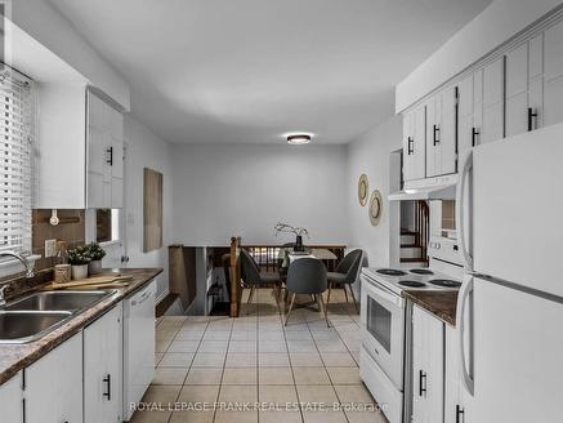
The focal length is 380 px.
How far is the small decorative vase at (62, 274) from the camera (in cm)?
260.9
